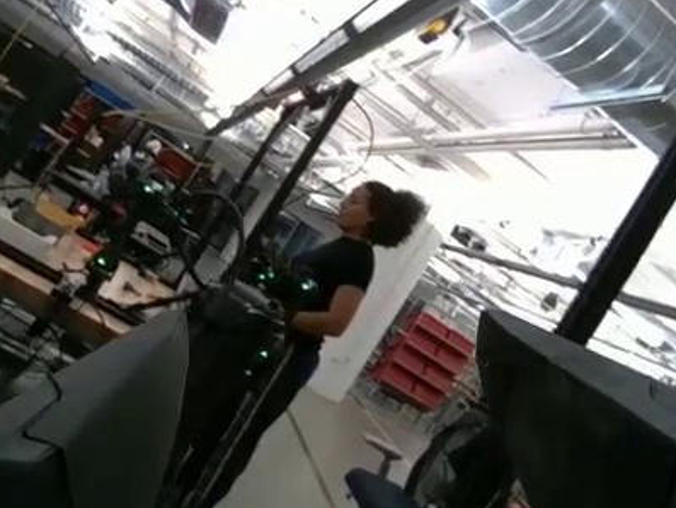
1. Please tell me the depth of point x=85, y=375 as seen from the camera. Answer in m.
0.072 m, roughly.
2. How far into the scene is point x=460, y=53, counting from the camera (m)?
It's roughly 3.865 m from the lens.
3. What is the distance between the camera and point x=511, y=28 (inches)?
101.0 in.
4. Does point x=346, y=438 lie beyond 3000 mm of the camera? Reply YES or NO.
YES
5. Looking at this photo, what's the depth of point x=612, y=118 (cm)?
Looks like 281.5 cm.
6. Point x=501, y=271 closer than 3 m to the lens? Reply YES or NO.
NO
